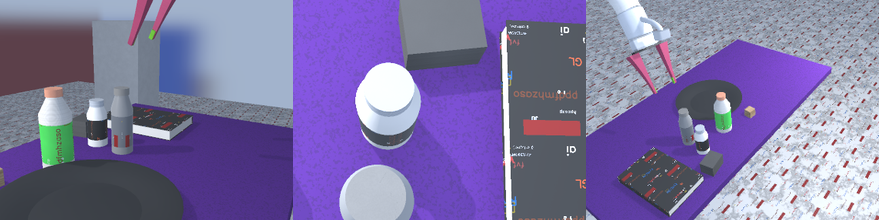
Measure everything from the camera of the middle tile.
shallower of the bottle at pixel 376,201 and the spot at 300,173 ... the bottle at pixel 376,201
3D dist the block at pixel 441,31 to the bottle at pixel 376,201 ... 6.6 inches
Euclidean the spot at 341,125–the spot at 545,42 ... 6.9 inches
